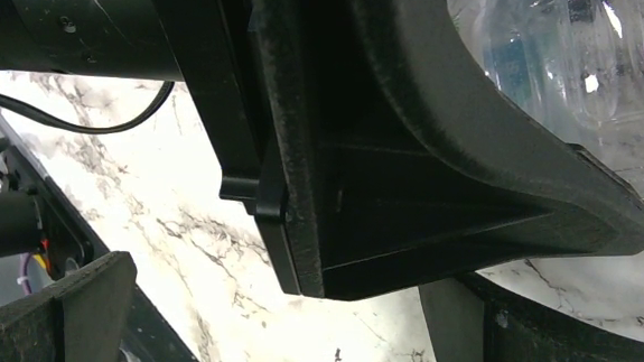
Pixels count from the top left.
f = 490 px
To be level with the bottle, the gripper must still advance 2.0 in.
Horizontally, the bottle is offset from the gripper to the right.
